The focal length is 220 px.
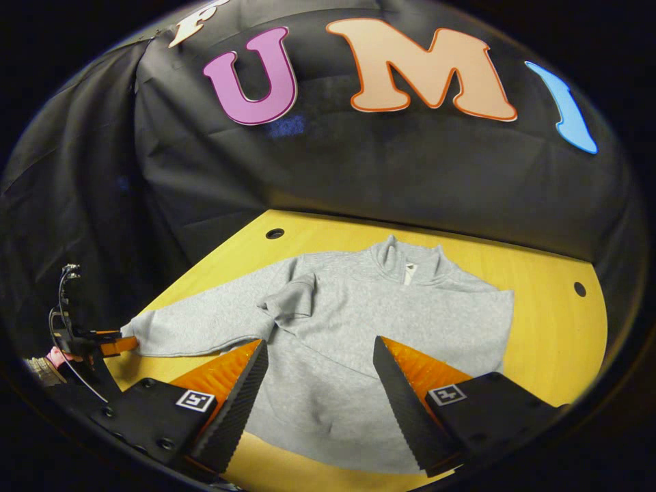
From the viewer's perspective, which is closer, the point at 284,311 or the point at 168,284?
the point at 284,311

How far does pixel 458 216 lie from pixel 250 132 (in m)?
0.579

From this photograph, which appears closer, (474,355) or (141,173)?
(474,355)

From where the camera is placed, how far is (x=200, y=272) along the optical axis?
493mm

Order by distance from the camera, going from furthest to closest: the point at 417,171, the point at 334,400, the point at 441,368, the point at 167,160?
the point at 167,160 > the point at 417,171 > the point at 334,400 > the point at 441,368

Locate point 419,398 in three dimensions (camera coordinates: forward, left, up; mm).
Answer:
(67, -41, -75)

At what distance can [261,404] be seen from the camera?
198 millimetres

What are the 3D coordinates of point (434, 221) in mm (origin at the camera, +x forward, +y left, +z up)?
(484, -256, 69)

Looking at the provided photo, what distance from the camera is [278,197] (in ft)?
2.022

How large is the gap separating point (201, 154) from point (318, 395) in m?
0.718

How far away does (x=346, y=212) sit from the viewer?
576mm

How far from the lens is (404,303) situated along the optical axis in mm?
346

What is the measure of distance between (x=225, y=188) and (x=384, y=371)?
683mm

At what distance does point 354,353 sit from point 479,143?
0.507 m

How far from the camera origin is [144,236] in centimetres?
66.4

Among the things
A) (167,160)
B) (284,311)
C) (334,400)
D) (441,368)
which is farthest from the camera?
(167,160)

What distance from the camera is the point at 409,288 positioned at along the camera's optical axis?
370mm

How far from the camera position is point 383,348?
0.127 metres

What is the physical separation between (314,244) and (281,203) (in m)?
0.201

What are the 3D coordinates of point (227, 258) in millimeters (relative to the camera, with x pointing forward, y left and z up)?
(531, 263, -36)

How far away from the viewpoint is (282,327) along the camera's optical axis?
1.084ft

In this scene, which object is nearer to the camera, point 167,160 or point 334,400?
point 334,400

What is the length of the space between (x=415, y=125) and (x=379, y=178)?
0.544 ft
